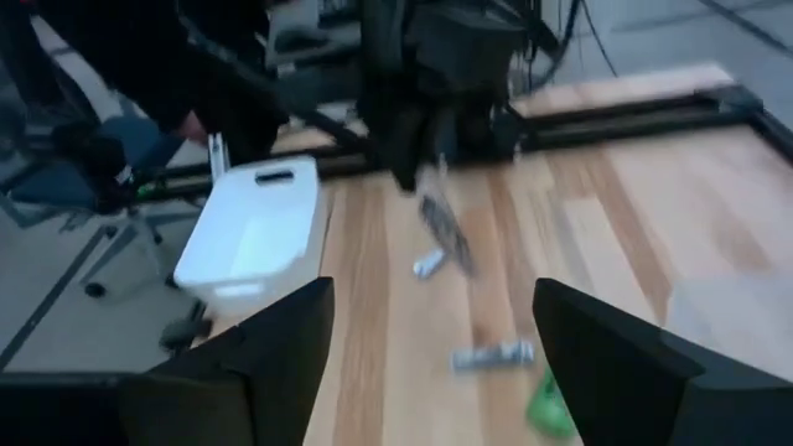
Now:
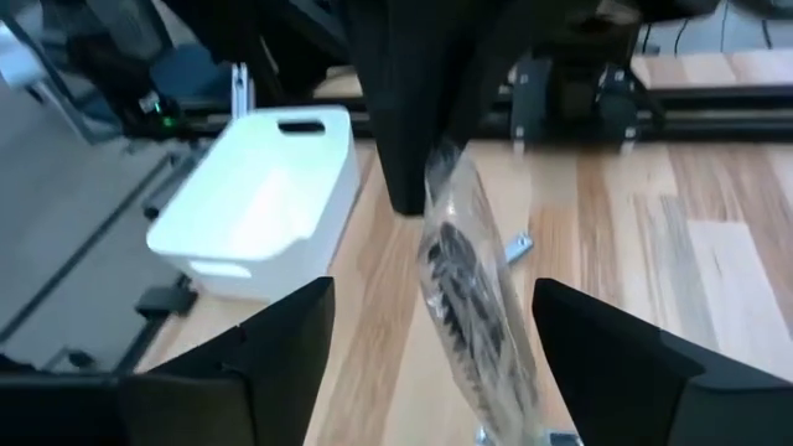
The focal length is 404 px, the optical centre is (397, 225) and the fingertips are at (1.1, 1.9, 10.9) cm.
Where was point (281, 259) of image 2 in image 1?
[286, 272]
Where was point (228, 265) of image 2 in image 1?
[243, 286]
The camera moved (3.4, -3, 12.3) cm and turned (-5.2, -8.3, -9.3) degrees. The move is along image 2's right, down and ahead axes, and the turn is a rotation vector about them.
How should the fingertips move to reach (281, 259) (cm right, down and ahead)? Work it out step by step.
Same point in image 1: (286, 272)
Lens distortion: small
With the camera's turn undone = (286, 272) rotated by (5.2, 8.3, 9.3) degrees = (344, 221)
Shift in x = 344 − 281 = 63 px
Pixels from centre = 344 − 397 = -53 px
Depth = (focal length × move right − pixels from centre × move ahead) / shift = (404 × 3.4 − (-53) × 12.3) / 63 = (1373.6 − (-651.9)) / 63 = 2025.5 / 63 = 32.2 cm
Right of the camera = (x − centre x) × depth / focal length = (281 − 397) × 32.2 / 404 = -9.2 cm
Down from the camera = (y − centre y) × depth / focal length = (259 − 225) × 32.2 / 404 = 2.7 cm
From the fingertips = (right, down, depth) − fingertips = (-9.2, 2.7, 32.2) − (1.1, 1.9, 10.9) = (-10.3, 0.8, 21.3) cm
Between the fingers? no
